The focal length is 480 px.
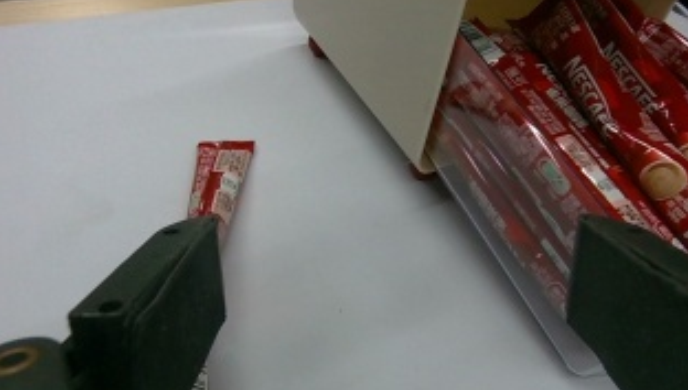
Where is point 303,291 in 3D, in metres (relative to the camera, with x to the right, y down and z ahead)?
(-0.016, 0.038, 0.185)

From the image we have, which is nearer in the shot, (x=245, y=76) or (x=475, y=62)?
(x=475, y=62)

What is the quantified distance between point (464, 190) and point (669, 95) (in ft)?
0.301

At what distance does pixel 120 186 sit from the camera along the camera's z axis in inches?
8.54

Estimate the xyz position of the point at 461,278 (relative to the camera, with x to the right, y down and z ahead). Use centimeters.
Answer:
(4.9, 3.5, 19.6)

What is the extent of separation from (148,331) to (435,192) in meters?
0.178

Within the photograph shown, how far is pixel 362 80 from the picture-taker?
242 millimetres

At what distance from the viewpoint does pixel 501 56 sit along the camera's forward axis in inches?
7.43

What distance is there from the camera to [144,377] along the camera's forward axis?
0.222ft

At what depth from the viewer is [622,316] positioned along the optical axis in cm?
8.1

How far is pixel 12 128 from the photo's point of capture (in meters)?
0.239

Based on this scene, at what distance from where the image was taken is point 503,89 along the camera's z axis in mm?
161

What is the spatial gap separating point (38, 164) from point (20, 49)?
111mm

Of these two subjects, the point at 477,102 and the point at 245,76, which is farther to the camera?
the point at 245,76

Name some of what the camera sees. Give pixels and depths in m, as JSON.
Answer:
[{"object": "white sheet", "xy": [34, 142], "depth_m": 0.234}, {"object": "loose red sachet", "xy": [221, 181], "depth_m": 0.204}]

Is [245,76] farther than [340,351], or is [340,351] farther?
[245,76]

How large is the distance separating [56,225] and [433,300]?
0.514ft

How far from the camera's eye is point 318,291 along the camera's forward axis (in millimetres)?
186
